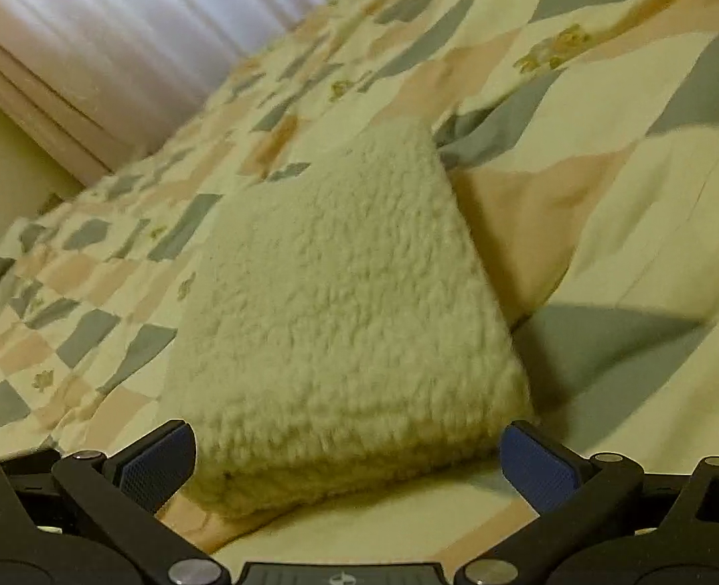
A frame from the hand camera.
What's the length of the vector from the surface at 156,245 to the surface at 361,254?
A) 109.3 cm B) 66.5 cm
B
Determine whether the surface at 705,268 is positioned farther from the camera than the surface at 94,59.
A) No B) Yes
A
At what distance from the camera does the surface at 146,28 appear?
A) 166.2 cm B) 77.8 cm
A
